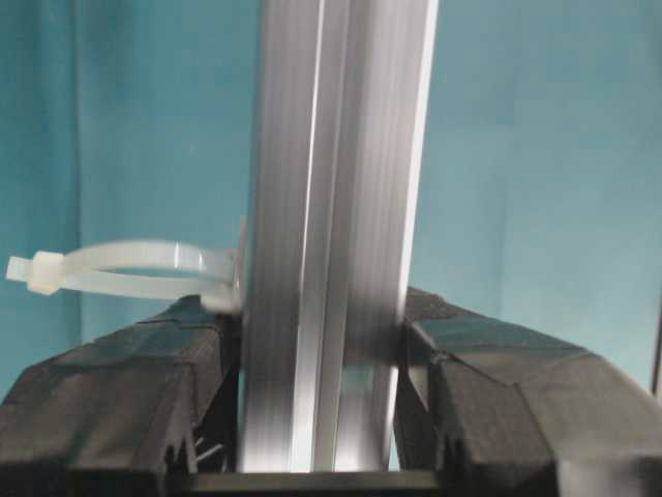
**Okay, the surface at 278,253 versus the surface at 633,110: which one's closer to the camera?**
the surface at 278,253

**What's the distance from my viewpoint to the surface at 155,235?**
53.0 centimeters

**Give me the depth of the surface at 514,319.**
54.3 centimeters

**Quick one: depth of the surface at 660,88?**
52.0 centimeters

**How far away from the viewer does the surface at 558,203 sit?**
52.9 centimeters

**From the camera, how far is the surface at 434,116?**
51.9 centimeters

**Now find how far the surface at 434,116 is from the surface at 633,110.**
15.9 centimeters

